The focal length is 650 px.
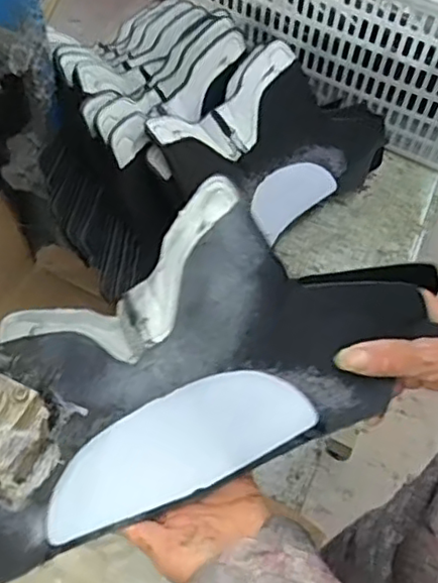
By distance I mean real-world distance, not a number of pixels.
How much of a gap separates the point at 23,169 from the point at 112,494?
370mm

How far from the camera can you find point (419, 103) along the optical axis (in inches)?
30.05

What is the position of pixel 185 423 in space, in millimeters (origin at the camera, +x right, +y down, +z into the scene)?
(-23, 90, 448)

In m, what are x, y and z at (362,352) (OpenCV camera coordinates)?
(0.087, 0.037, 0.394)

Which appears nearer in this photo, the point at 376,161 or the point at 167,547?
the point at 167,547

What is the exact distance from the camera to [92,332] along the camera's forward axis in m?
0.510

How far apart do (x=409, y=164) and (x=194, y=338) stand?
0.506 metres

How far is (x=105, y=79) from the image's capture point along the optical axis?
2.137 ft

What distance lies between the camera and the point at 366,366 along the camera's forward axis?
15.53 inches

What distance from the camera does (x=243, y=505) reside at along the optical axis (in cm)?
43.6

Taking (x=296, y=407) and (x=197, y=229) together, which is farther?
(x=197, y=229)

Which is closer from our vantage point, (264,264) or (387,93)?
(264,264)

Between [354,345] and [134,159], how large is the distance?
29.5 centimetres

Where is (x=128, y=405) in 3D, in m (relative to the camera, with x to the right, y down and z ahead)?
(-0.064, 0.081, 0.465)

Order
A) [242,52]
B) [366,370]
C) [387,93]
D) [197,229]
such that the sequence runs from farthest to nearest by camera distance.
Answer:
[387,93] > [242,52] > [197,229] > [366,370]

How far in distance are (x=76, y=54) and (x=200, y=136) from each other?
146 millimetres

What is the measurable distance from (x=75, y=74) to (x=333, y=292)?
0.352m

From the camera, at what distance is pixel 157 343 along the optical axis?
1.562 ft

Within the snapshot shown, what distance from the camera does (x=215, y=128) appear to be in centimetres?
67.3

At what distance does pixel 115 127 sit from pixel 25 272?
26.8 cm

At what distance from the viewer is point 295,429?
410mm

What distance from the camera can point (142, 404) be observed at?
0.462 metres

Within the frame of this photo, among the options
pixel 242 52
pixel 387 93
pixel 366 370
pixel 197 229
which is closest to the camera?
pixel 366 370
